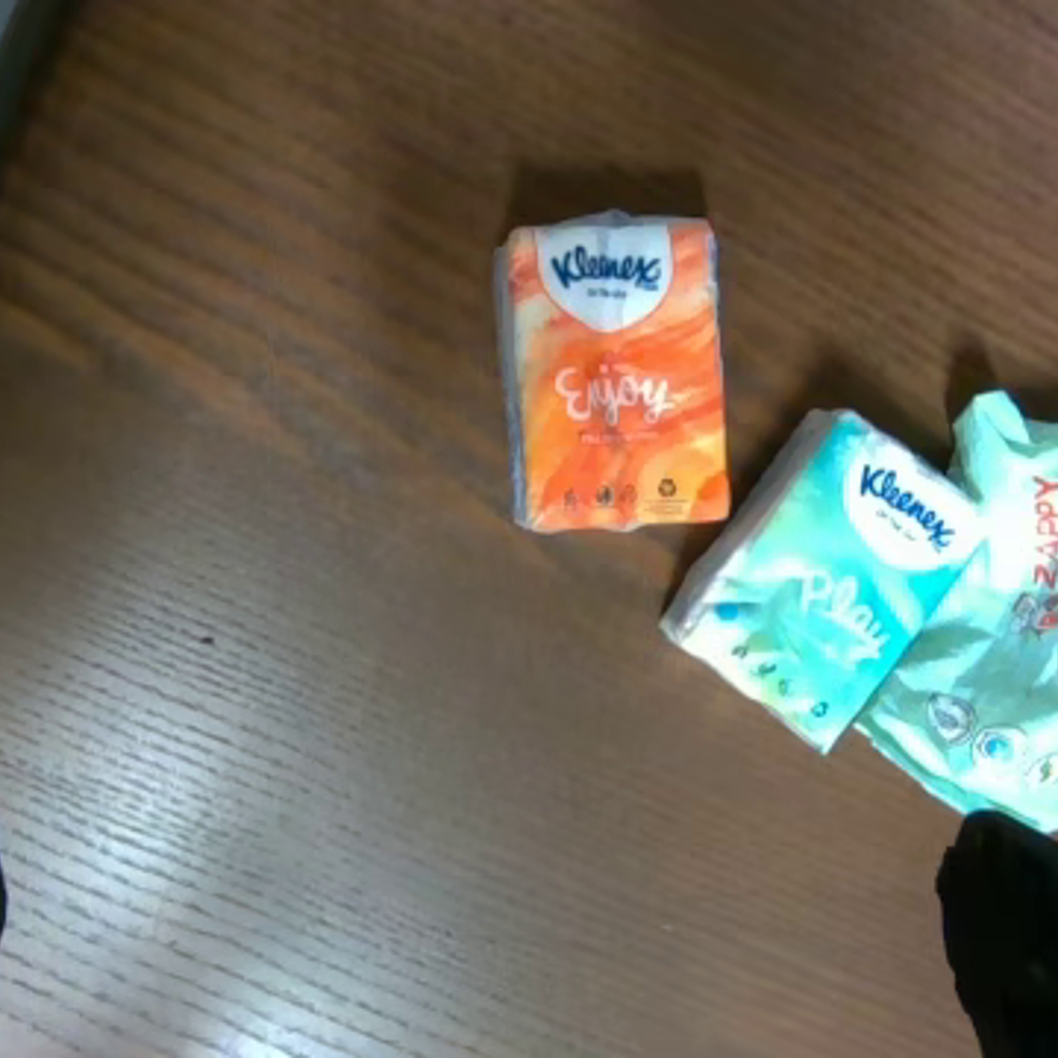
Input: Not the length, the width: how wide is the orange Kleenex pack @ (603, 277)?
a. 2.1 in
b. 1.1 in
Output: a. 2.1 in
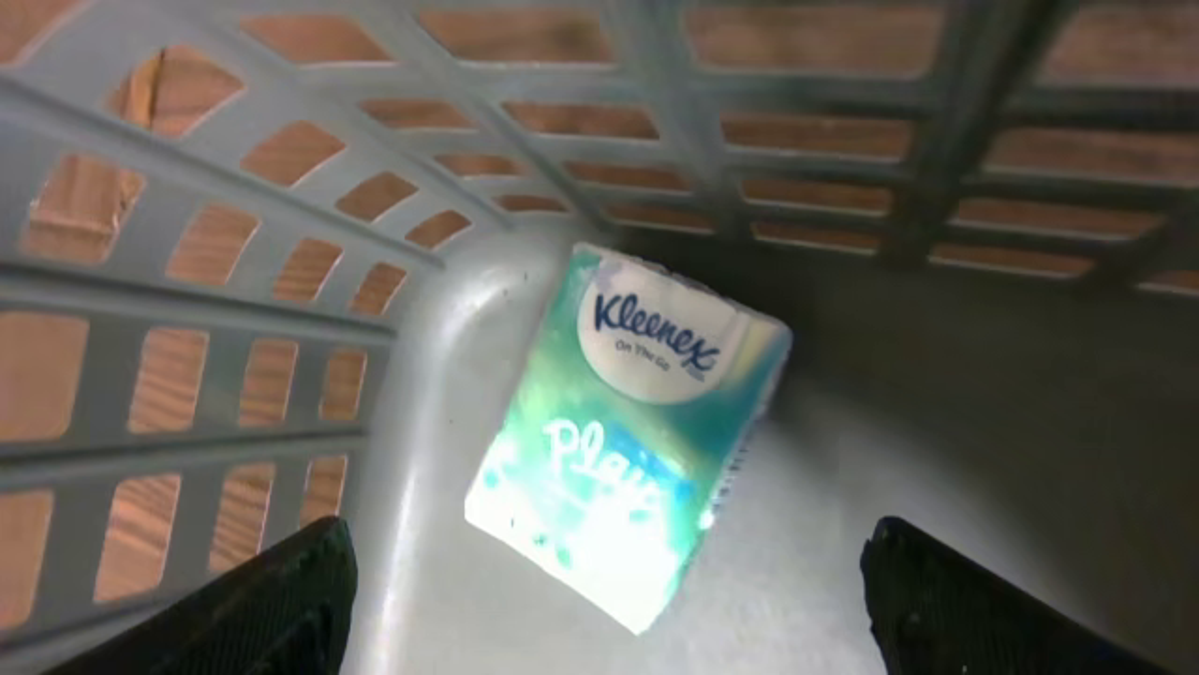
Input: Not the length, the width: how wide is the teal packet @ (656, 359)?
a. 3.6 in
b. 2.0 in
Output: b. 2.0 in
